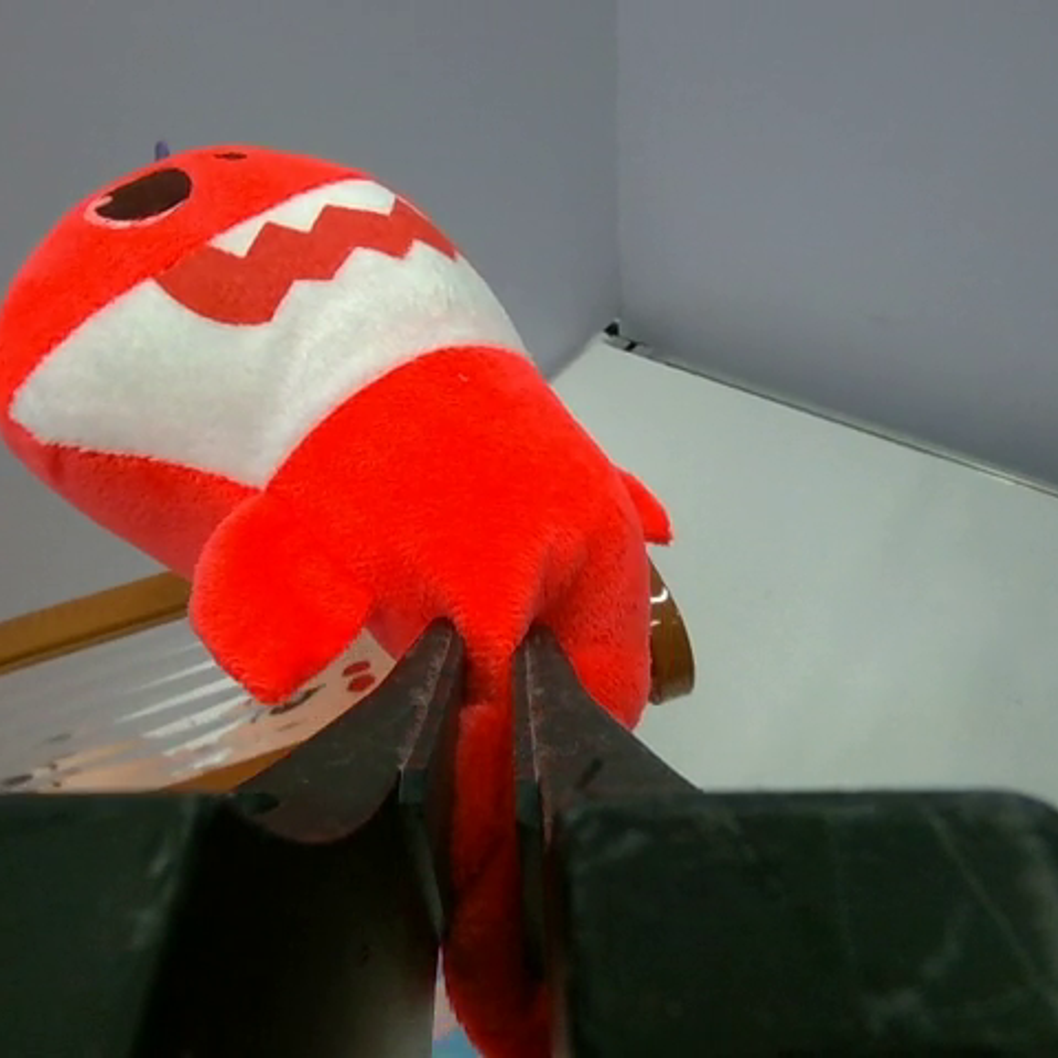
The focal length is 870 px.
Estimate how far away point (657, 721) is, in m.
0.562
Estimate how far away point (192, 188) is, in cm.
18.0
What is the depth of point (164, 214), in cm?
17.5
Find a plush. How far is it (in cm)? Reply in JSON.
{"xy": [252, 364], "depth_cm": 16.2}
